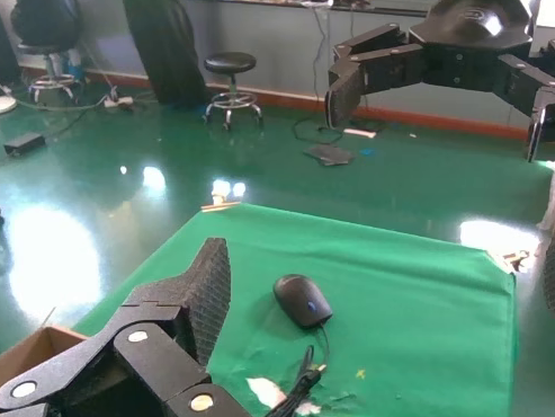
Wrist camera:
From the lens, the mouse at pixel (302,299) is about 69 cm away.
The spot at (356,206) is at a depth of 236 cm.
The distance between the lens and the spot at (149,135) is 315 cm.
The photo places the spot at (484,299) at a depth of 70 cm.
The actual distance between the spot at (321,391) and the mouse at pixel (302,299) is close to 14 cm.
